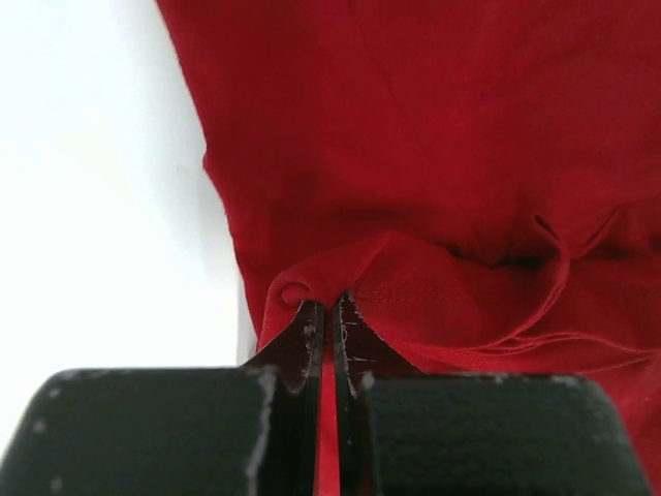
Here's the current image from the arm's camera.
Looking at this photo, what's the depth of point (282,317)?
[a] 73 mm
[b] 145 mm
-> b
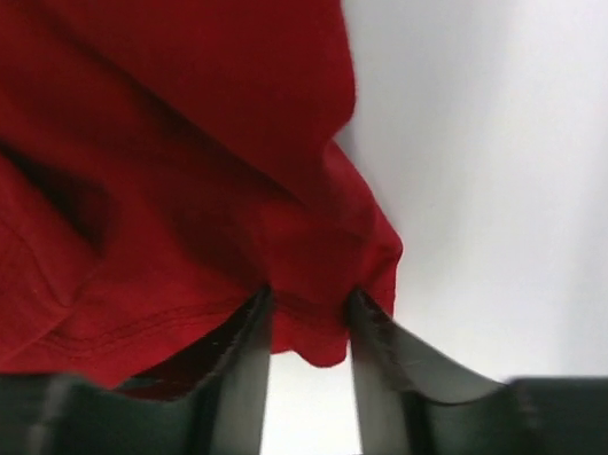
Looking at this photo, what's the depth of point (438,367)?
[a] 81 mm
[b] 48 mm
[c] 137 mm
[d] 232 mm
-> a
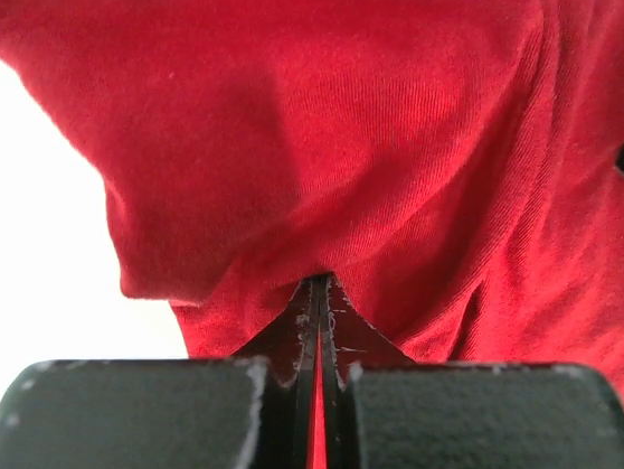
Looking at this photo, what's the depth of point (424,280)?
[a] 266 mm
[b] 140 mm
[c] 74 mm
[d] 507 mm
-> b
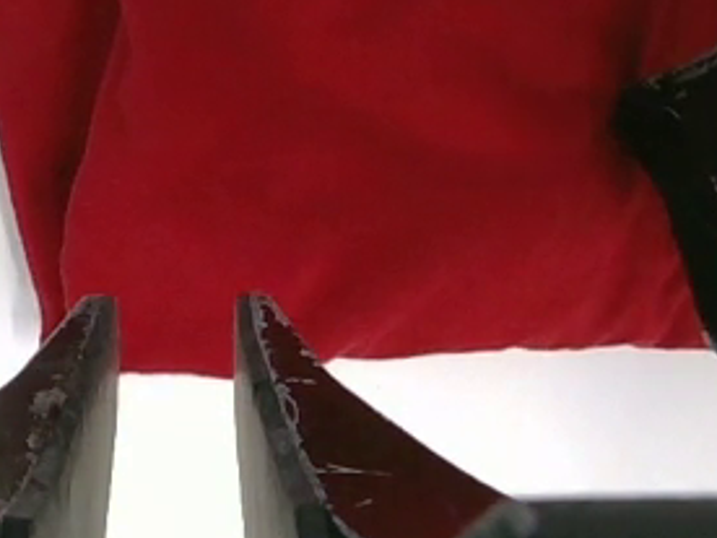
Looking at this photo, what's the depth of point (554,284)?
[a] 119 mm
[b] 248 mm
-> b
